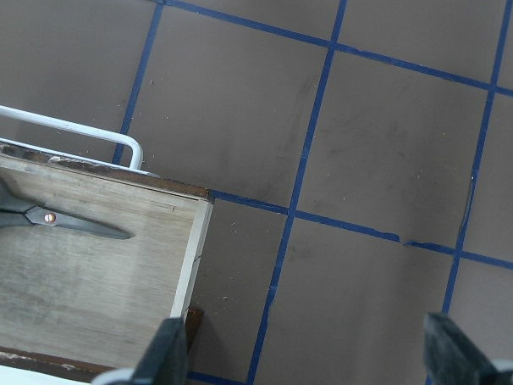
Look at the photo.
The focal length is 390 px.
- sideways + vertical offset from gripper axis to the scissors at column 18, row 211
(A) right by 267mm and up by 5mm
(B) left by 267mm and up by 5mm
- B
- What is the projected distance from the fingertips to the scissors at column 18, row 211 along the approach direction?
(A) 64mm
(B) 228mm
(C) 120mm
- B
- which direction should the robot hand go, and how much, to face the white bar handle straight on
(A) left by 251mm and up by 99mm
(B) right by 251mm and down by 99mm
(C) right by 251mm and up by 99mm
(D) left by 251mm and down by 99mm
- A
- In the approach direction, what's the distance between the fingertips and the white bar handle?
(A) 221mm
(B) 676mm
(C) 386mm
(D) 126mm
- A
